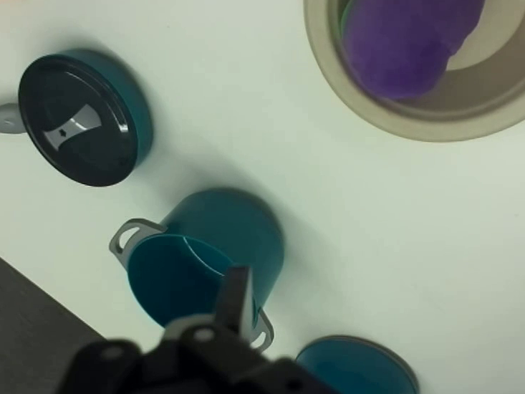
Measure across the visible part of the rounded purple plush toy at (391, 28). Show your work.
Actual span ~ 6.9 cm
Edge pixels: (344, 28), (473, 28)
Span in pixels = 473 - 344 = 129 px
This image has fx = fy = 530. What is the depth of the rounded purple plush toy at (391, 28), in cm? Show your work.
Depth = focal length * actual span / span in pixels = 530 * 6.9 / 129 = 28.3 cm
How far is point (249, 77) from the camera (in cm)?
38.6
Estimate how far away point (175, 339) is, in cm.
11.5
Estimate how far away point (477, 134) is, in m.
0.313
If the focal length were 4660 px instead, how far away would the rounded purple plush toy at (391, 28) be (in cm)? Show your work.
Depth = focal length * actual span / span in pixels = 4660 * 6.9 / 129 = 249.3 cm
